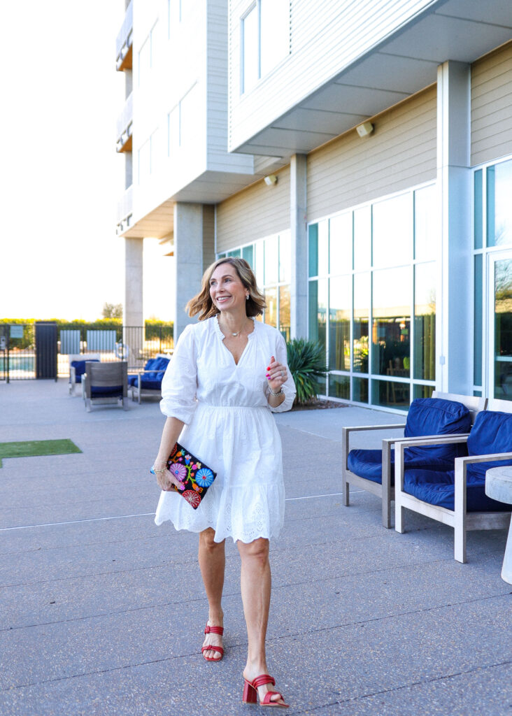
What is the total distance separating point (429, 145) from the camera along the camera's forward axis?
10.2m

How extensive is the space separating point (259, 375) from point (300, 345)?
985cm

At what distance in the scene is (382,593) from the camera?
3.49 metres

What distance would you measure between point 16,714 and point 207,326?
5.40 ft

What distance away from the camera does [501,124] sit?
8.77 meters

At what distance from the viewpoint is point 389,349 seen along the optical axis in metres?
11.5

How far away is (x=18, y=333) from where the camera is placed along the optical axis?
63.6 ft

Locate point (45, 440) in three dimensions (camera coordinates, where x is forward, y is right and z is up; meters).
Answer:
(8.58, -2.76, -1.08)

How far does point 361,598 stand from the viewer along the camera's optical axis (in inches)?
135

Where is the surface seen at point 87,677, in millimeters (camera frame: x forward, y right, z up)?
(2656, -681, -1293)

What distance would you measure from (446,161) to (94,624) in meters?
8.08

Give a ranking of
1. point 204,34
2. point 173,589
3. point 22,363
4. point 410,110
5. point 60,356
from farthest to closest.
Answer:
point 60,356
point 22,363
point 204,34
point 410,110
point 173,589

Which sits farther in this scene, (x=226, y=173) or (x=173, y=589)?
(x=226, y=173)

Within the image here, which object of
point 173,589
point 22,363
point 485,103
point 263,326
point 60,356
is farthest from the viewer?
point 60,356

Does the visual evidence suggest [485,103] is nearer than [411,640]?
No

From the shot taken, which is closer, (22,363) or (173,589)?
(173,589)

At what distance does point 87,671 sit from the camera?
8.86 feet

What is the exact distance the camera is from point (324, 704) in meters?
2.45

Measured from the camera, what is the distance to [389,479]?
4.69 meters

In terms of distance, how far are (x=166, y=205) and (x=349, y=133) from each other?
8.34 meters

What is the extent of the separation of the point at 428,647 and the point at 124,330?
22.9 metres

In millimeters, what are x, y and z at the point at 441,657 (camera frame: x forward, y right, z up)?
(2783, 785, -1272)

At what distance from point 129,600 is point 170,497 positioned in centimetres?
93
